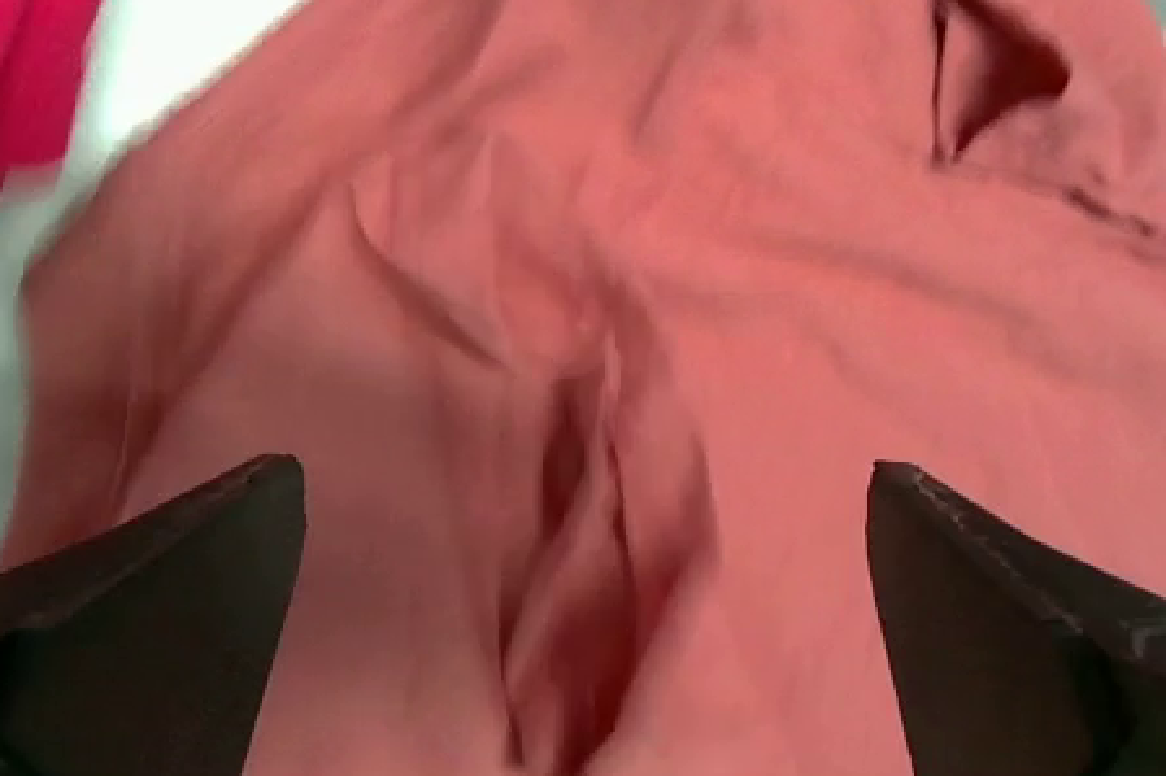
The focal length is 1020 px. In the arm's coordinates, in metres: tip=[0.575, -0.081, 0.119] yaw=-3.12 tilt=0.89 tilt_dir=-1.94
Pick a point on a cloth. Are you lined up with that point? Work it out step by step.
Cloth: pixel (731, 162)
Where the gripper would land if lowered straight down: (417, 408)
Error right in the image ≈ 0.080 m
Error up in the image ≈ 0.060 m
Image right, in the arm's axes = (cos(yaw), sin(yaw)) = (cos(-3.12), sin(-3.12)) = (-1.000, -0.022)
Image up, in the arm's axes = (-sin(yaw), cos(yaw)) = (0.022, -1.000)
Move = error right × image right + error up × image up = 0.080 × (-1.000, -0.022) + 0.060 × (0.022, -1.000) = (-0.079, -0.062) m
New position = tip + move = (0.575, -0.081) + (-0.079, -0.062) = (0.496, -0.143) m
Length of the move = √((-0.079)² + (-0.062)²) = 0.100 m
Lined up (within 0.02 m)? 0.100 ≥ 0.02, so no
